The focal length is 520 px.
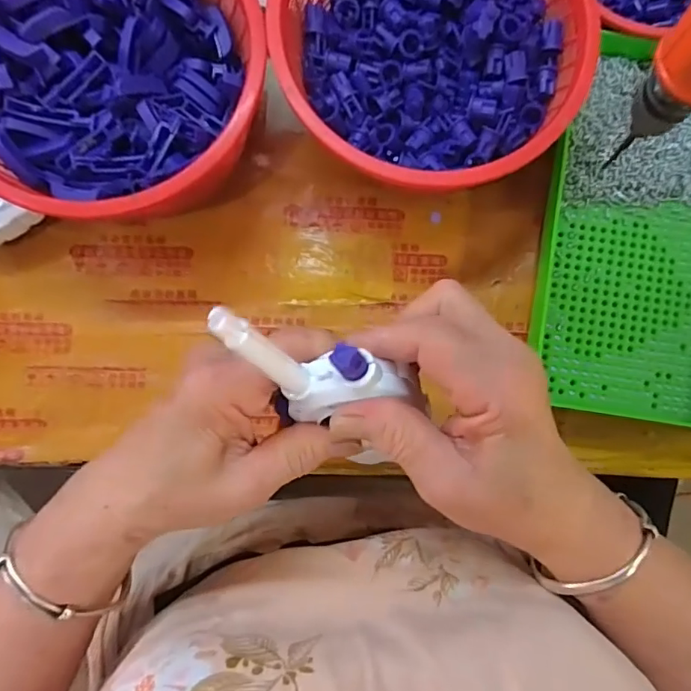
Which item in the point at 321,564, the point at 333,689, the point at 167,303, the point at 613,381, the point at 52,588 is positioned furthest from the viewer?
the point at 167,303

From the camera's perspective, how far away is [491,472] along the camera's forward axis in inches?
8.14

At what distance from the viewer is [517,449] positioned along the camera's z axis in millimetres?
203

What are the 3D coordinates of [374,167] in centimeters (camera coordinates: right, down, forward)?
(1.8, -9.6, 29.4)

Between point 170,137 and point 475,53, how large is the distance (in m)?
0.189

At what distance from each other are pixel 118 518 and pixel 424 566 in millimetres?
158

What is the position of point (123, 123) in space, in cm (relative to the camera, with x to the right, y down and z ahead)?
(-12.6, -12.7, 32.8)

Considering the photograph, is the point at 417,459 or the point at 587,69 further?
the point at 587,69

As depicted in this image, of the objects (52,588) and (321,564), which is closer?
(52,588)

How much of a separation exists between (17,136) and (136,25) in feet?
0.315

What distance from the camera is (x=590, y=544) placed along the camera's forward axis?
229mm

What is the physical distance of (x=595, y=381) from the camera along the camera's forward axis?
32.9 centimetres

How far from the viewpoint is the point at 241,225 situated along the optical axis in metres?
0.374

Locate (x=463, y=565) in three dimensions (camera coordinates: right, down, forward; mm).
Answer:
(67, 124, 276)

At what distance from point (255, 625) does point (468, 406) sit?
14.8cm

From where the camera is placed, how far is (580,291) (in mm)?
338

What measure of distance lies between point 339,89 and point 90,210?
0.159 metres

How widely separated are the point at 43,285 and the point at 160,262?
0.077 metres

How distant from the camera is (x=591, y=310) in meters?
0.336

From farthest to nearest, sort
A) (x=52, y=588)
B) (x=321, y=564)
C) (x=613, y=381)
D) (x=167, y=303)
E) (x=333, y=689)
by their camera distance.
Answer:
(x=167, y=303)
(x=613, y=381)
(x=321, y=564)
(x=52, y=588)
(x=333, y=689)

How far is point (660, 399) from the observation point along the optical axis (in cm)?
32.4

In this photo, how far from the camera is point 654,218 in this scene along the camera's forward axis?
339mm

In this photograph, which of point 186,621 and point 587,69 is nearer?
point 186,621
